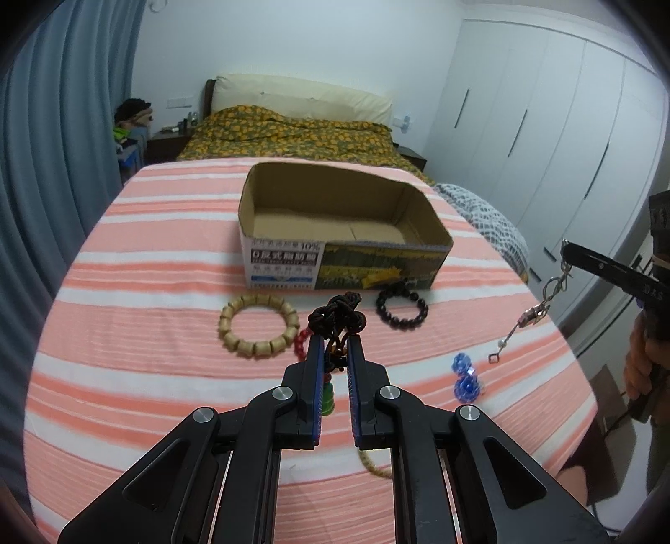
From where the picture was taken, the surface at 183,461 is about 4.5 centimeters away.
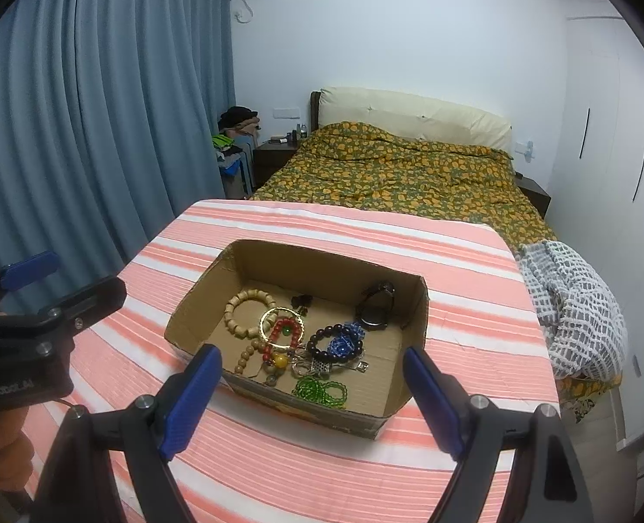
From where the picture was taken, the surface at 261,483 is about 21.2 centimeters away.
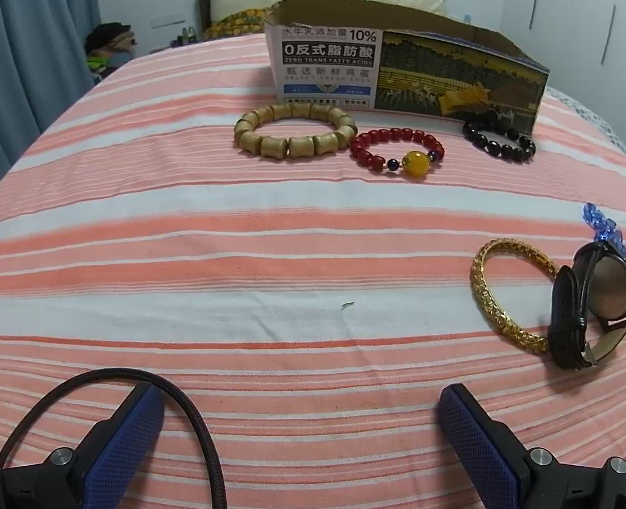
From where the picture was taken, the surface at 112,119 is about 28.5 centimeters away.
